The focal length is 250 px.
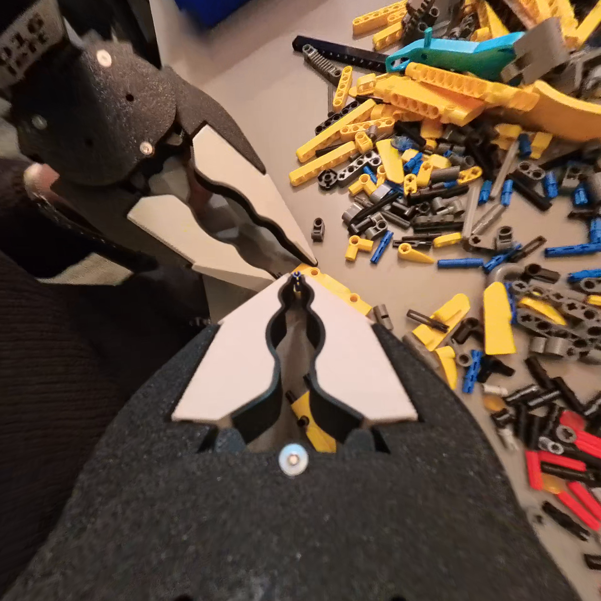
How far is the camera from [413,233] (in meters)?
0.169

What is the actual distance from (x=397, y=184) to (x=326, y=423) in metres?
0.165

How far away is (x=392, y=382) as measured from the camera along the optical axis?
73 mm

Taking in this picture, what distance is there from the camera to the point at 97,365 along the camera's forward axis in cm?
19.2

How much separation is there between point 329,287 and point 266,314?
77 millimetres

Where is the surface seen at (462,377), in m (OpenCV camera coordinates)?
(0.091, 0.043, 0.141)

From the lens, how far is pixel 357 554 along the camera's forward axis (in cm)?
4.1

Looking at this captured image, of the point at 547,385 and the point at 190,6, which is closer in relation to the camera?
the point at 547,385

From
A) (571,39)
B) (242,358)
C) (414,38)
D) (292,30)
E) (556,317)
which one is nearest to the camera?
(242,358)

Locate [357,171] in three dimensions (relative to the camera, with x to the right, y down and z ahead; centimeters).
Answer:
(4.2, -9.5, 18.5)

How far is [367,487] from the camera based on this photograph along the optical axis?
0.048m

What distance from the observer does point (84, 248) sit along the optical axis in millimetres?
292

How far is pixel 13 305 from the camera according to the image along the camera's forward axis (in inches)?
6.80

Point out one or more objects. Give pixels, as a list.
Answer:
- blue pin (295, 276)

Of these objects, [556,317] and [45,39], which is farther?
[556,317]

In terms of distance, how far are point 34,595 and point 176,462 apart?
2.4cm

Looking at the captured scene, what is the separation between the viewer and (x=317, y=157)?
0.206 metres

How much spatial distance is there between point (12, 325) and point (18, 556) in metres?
0.129
